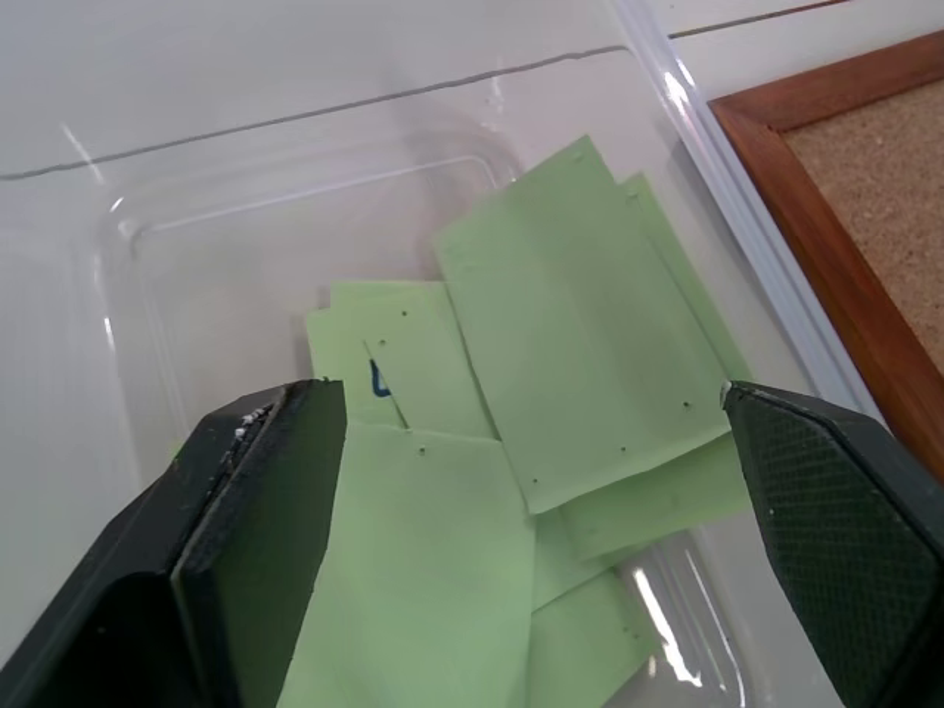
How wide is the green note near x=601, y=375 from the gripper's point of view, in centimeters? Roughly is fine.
5 centimeters.
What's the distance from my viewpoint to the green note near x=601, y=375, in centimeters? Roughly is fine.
14 centimeters.
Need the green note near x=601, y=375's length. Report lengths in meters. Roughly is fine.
0.08 meters.
